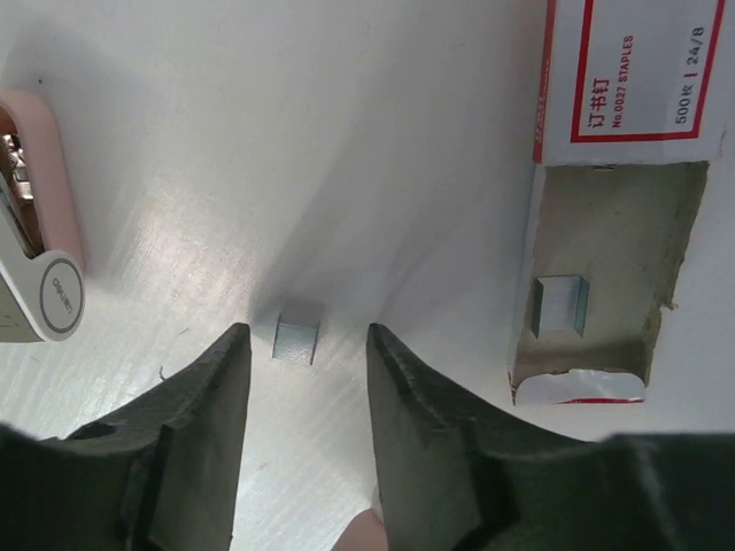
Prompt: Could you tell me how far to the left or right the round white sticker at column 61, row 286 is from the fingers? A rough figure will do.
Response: Left: 7 cm.

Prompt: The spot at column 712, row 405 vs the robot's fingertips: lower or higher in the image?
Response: Lower.

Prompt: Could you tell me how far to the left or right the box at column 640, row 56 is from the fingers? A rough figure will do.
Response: Right: 7 cm.

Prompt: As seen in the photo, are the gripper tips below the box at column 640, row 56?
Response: Yes.

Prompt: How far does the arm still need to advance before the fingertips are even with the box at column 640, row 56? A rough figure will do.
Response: About 2 cm.

